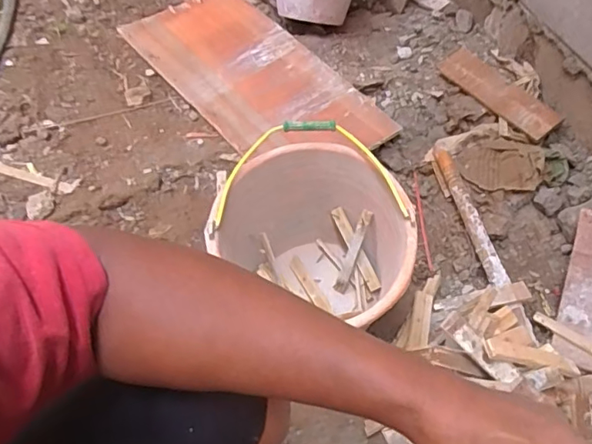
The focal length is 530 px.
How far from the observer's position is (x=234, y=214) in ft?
2.808

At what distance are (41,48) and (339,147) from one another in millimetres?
952

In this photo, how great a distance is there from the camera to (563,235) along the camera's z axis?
40.93 inches

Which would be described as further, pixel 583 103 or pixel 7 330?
pixel 583 103

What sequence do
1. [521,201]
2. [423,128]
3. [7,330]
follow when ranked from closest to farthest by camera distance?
[7,330], [521,201], [423,128]

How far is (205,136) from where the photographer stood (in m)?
1.176

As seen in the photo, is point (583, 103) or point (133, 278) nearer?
point (133, 278)

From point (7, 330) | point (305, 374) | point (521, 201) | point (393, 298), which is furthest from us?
point (521, 201)

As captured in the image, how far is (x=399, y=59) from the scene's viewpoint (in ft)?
4.503

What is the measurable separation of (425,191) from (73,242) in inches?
35.42

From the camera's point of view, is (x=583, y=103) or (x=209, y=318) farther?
(x=583, y=103)

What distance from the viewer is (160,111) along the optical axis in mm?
1254

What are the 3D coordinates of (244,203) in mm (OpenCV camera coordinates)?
(-76, -29, 865)

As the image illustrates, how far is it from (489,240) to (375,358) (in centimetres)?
74.8

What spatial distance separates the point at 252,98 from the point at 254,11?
1.154 feet

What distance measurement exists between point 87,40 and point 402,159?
867mm

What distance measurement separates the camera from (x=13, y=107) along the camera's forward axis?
1262mm

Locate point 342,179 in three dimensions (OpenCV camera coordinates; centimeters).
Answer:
(8.4, -7.1, 88.7)

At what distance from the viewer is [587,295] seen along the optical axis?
897 millimetres

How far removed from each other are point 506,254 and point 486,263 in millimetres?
93

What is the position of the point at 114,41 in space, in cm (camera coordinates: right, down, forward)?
(-44.1, -45.0, 141.3)

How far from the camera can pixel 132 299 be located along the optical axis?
320 millimetres

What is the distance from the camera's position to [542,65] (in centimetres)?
122.9
